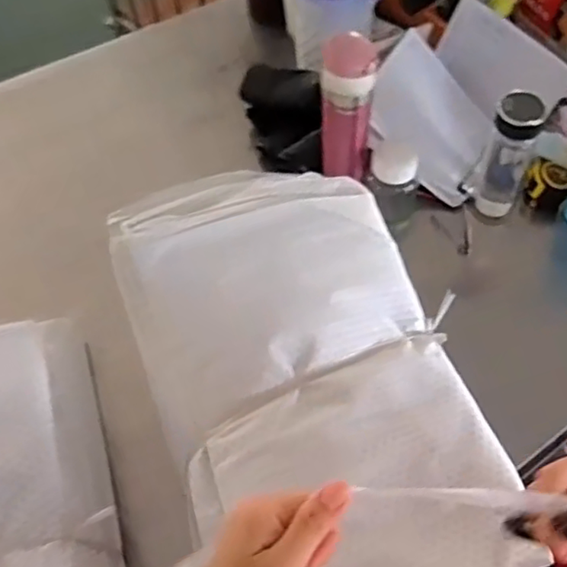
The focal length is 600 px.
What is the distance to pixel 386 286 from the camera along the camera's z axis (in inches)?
25.91

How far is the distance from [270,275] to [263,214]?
73mm

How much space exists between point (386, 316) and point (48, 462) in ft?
1.185

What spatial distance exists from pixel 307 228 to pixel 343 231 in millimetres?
39

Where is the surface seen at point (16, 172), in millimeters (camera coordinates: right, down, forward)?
(-397, -157, 1017)

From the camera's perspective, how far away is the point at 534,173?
0.905 metres

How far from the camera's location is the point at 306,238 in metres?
0.675

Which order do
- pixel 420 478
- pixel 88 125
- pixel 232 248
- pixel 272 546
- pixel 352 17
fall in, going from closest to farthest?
pixel 272 546 < pixel 420 478 < pixel 232 248 < pixel 352 17 < pixel 88 125

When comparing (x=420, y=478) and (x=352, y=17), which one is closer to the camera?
(x=420, y=478)

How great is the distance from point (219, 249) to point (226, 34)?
69.3 cm

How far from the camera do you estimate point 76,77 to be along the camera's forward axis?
1060 mm

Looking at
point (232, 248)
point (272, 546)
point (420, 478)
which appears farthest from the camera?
point (232, 248)

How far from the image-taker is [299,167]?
0.944 m

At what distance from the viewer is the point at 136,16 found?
89.35 inches

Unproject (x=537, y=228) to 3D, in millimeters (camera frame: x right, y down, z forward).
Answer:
(406, -86, 947)

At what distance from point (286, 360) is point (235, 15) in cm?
84.6

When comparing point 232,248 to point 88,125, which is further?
point 88,125

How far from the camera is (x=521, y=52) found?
945 millimetres

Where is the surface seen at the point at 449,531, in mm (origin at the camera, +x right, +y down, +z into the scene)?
(146, 218, 491)

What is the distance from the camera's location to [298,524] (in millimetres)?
302

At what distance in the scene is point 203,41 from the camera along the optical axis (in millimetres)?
1198
